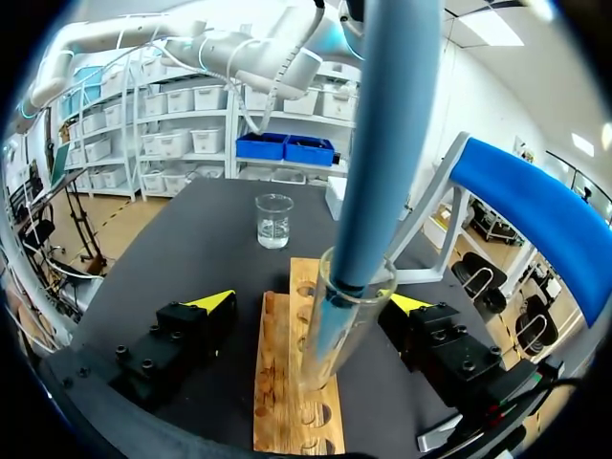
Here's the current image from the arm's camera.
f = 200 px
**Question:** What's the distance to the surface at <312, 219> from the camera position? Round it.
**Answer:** Roughly 47 centimetres.

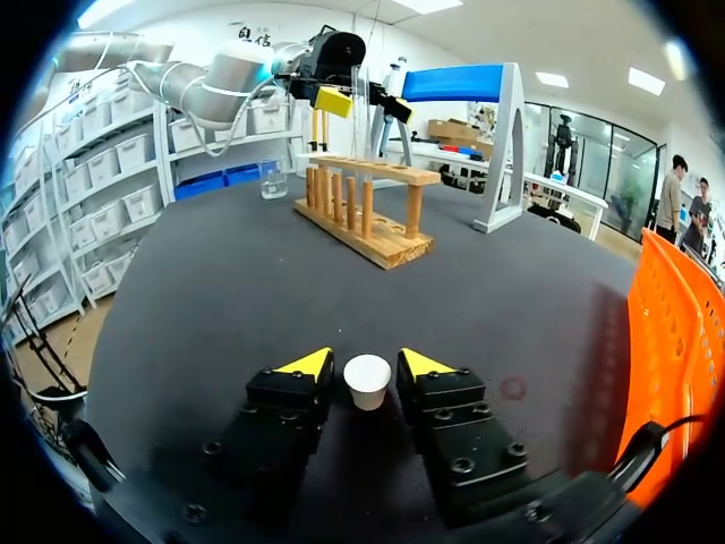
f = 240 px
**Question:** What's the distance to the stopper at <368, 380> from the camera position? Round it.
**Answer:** Roughly 10 centimetres.

